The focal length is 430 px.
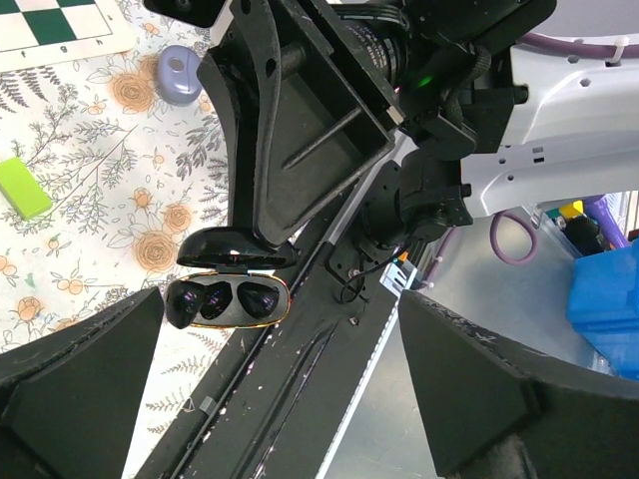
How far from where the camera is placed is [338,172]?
0.20 meters

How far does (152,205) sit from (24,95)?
0.15 m

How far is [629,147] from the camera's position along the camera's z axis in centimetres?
35.9

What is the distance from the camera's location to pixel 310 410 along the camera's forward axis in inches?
17.29

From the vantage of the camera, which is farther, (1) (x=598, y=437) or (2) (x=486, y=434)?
(2) (x=486, y=434)

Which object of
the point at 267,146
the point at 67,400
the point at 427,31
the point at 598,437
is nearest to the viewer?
the point at 598,437

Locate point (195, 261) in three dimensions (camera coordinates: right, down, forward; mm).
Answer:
(-48, 9, 164)

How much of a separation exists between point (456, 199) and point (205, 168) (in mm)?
258

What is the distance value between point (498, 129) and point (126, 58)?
0.37 metres

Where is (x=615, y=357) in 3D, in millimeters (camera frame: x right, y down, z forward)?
(491, 197, 748)

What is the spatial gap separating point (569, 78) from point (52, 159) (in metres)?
0.41

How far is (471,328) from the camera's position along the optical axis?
0.357 ft

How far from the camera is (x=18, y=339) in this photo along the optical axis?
0.32 m

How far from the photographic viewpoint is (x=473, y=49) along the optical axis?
10.35 inches

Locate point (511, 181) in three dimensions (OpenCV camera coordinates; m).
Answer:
(0.175, -0.053, 0.406)

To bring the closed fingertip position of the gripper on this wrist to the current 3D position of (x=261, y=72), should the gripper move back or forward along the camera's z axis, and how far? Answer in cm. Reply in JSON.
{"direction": "forward", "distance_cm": 4.4}

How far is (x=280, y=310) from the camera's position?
0.18 m

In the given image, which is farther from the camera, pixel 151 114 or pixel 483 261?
pixel 483 261

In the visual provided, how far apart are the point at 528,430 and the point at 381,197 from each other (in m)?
0.47

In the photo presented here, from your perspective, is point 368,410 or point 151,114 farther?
point 368,410

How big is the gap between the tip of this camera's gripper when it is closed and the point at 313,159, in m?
0.07

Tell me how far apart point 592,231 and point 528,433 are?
0.85 m

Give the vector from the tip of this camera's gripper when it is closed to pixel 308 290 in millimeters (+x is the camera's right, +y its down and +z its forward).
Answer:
(1, 37, 331)

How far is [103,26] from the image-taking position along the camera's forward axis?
1.422ft

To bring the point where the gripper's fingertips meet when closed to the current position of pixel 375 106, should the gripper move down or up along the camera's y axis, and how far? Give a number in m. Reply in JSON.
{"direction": "up", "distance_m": 0.085}

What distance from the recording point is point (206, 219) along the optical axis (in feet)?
1.44

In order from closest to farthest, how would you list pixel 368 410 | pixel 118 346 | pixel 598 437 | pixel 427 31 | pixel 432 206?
pixel 598 437, pixel 118 346, pixel 427 31, pixel 432 206, pixel 368 410
